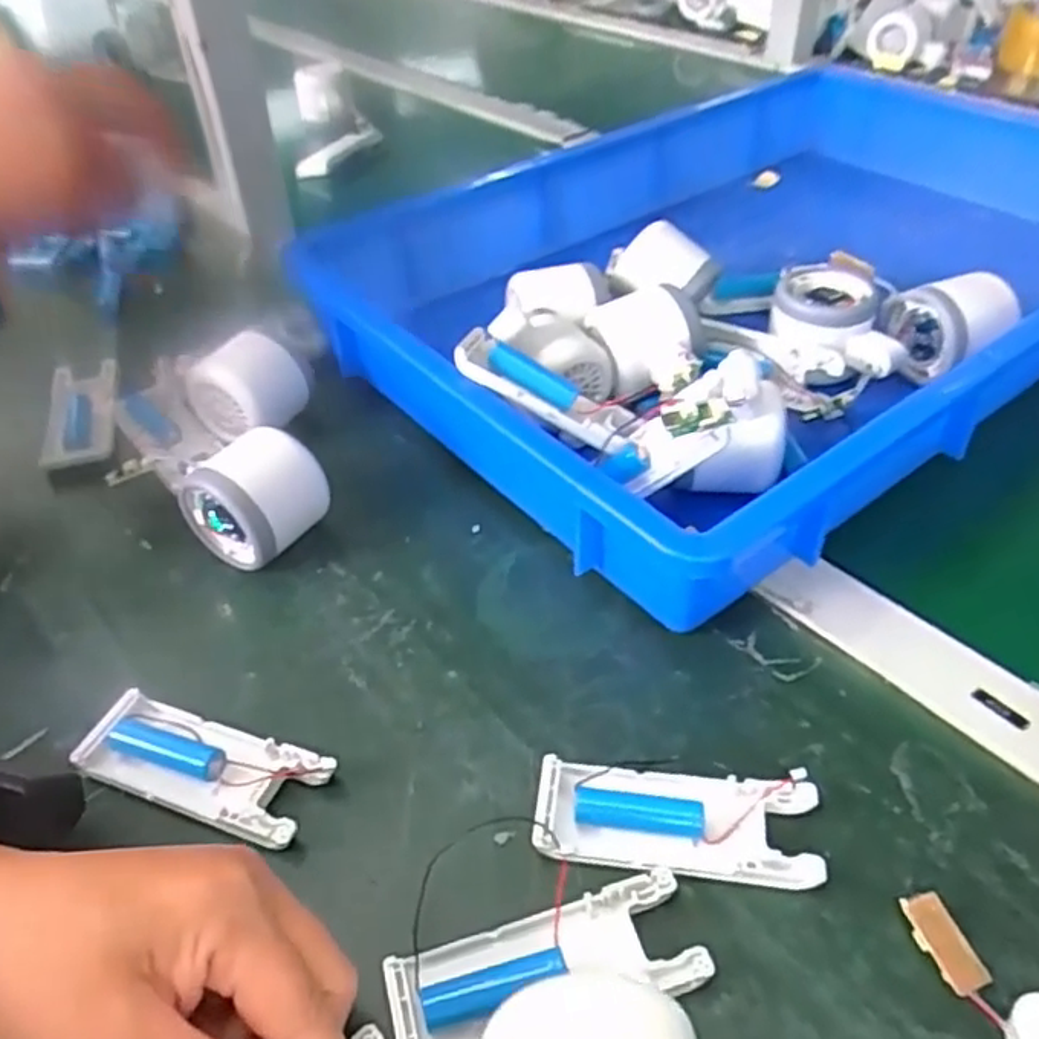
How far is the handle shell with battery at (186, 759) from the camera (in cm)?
35.6
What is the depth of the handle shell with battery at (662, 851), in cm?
32.9
